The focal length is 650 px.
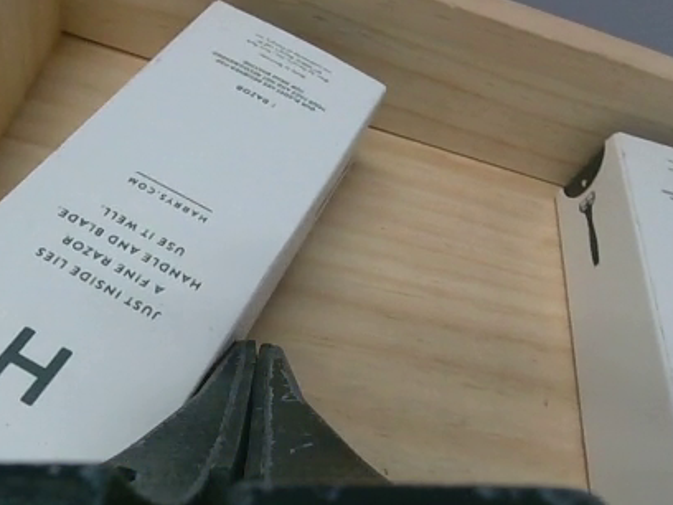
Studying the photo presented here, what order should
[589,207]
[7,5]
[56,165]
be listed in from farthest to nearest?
[589,207] → [7,5] → [56,165]

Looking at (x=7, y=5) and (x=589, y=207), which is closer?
(x=7, y=5)

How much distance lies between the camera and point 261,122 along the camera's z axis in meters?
0.164

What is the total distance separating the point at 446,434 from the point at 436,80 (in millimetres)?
110

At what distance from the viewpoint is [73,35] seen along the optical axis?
20.6 centimetres

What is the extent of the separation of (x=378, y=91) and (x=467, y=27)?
0.112ft

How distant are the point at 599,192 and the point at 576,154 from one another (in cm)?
2.2

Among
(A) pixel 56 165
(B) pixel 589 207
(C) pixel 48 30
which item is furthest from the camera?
(B) pixel 589 207

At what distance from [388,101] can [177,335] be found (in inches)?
4.93

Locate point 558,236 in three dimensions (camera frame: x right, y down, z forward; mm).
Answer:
(75, -5, 226)

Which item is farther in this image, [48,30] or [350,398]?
[48,30]

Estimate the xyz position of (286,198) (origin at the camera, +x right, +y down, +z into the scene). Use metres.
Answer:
(-0.012, -0.012, 0.152)

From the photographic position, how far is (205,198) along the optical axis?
14.4 centimetres

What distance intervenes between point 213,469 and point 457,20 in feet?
0.520

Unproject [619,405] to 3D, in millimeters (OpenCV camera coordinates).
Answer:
(73, 40, 171)

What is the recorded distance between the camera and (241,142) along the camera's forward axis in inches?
6.20

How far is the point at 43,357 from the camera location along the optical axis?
4.32 inches

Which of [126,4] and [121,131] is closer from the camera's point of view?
[121,131]

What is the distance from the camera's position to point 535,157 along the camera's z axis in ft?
0.758

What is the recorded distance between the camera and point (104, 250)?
5.00 inches

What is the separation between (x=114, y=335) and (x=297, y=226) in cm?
5.0

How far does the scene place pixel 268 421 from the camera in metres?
0.094

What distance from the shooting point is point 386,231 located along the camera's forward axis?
0.202 meters
